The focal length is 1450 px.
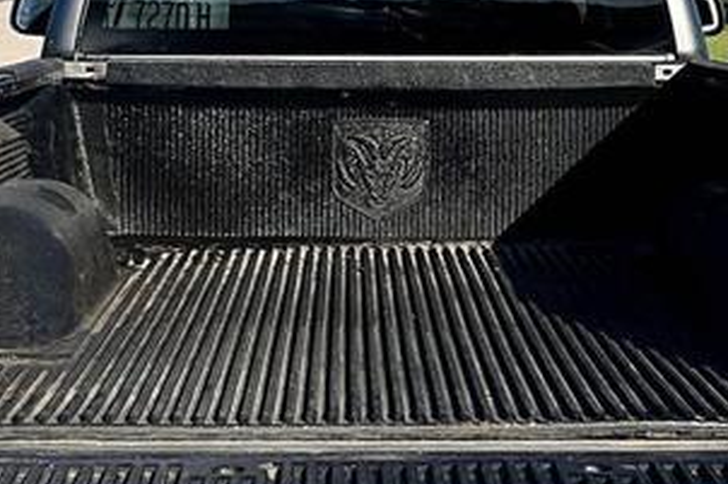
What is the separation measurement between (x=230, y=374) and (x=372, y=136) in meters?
1.38

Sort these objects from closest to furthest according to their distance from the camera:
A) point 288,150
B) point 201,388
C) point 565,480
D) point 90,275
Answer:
point 565,480 → point 201,388 → point 90,275 → point 288,150

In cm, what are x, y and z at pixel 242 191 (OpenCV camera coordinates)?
(-37, -15, 444)

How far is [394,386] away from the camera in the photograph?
10.3 feet

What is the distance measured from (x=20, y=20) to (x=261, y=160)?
1.20m

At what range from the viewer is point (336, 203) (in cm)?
446

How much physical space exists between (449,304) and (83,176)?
125 centimetres

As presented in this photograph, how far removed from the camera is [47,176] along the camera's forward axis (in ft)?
13.4

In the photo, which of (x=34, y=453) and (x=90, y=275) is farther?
(x=90, y=275)

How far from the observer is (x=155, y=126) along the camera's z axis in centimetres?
441

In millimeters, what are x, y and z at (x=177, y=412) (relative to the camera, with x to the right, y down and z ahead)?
(-385, 353, 2979)

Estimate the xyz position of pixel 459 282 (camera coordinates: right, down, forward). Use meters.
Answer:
(0.27, 0.12, 4.09)

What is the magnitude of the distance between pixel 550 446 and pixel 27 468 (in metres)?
0.99

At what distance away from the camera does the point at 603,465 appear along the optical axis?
269 cm

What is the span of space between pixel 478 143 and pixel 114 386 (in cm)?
169

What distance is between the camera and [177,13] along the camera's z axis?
451 cm

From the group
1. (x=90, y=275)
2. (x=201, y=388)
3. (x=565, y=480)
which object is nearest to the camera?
(x=565, y=480)

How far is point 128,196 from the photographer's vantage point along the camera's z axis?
175 inches

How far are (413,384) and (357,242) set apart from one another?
1396 millimetres

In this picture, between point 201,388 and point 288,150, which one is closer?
point 201,388

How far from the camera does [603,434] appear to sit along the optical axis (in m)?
2.80

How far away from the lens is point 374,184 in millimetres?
4473
